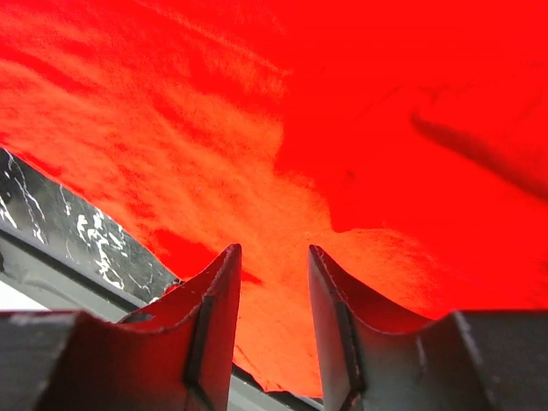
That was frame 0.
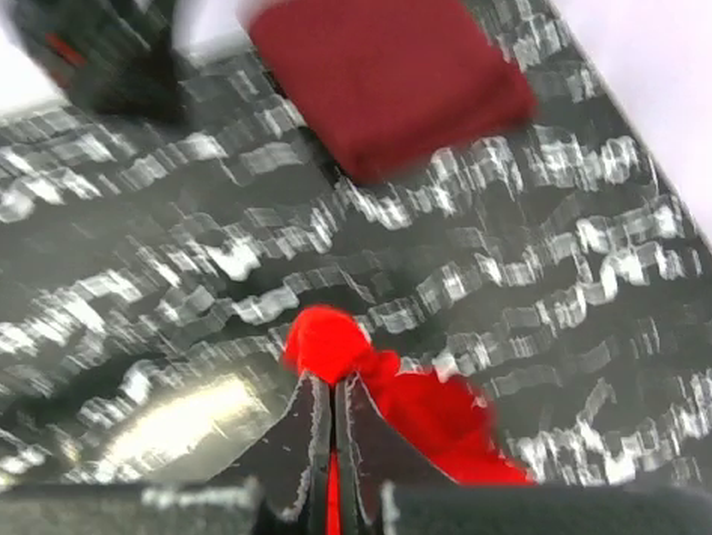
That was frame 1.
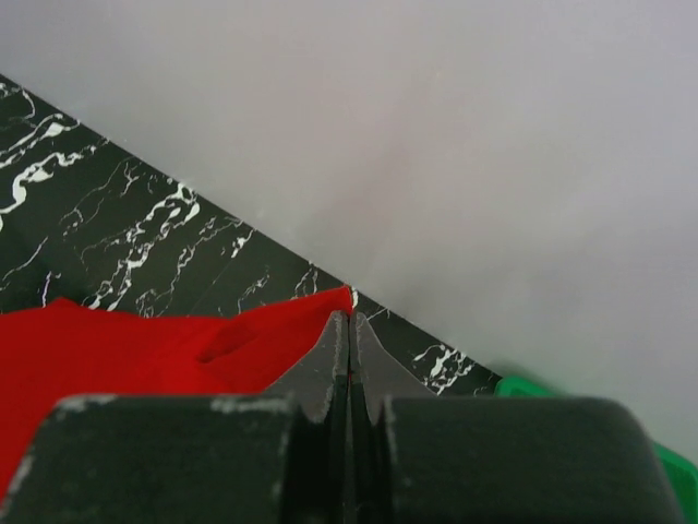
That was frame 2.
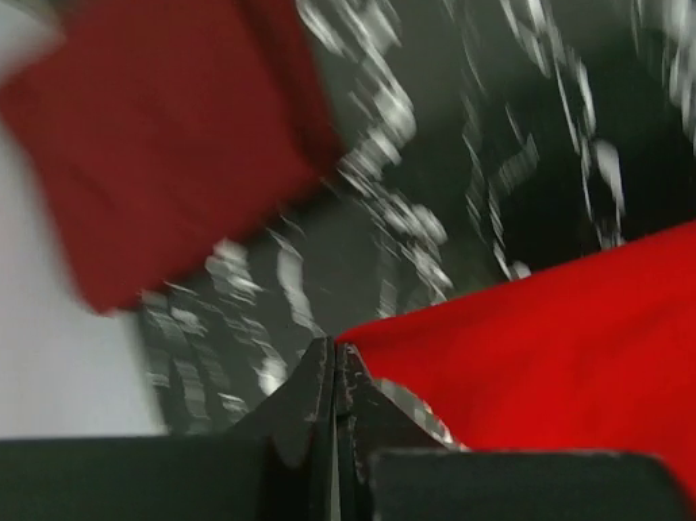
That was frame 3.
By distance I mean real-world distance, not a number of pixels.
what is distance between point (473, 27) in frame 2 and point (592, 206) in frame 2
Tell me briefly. Roughly 13.3 cm.
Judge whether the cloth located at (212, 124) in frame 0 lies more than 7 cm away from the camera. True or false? True.
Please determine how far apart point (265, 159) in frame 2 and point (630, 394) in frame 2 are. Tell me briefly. About 41.2 cm.
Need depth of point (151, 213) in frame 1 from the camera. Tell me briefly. 55.7 cm or so.
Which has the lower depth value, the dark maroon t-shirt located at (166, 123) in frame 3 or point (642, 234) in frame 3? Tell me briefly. Point (642, 234) in frame 3 is nearer the lens.
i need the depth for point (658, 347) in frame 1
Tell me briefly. Looks like 51.6 cm.
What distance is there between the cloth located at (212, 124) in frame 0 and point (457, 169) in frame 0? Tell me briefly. Best guess: 11.5 cm.
